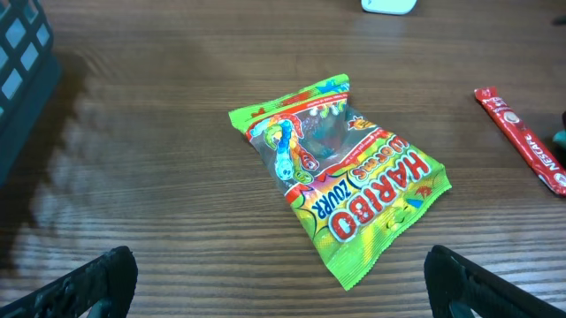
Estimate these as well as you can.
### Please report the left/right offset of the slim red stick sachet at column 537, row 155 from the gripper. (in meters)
Looks like 0.275 meters to the right.

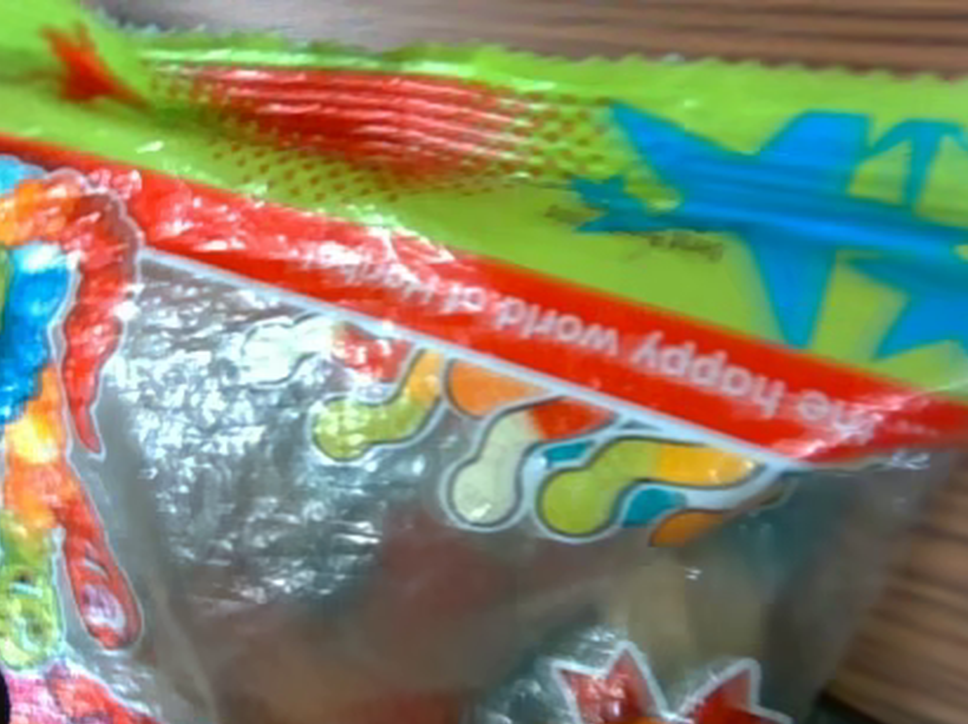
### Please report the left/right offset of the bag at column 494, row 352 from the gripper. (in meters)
Looks like 0.013 meters to the right.

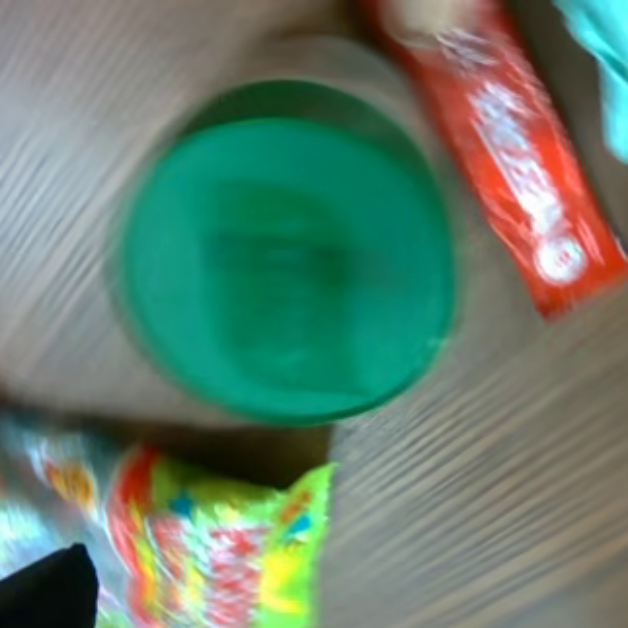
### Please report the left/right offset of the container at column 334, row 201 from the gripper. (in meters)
Looks like 0.020 meters to the left.

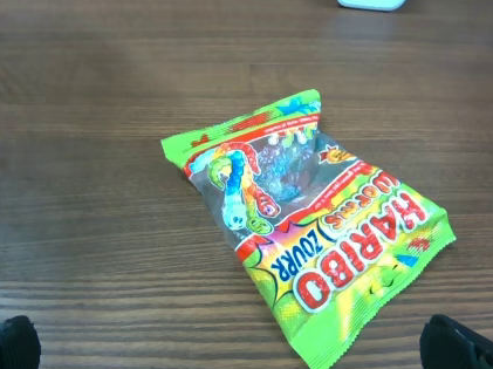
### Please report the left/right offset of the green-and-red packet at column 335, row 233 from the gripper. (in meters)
Looks like 0.065 meters to the right.

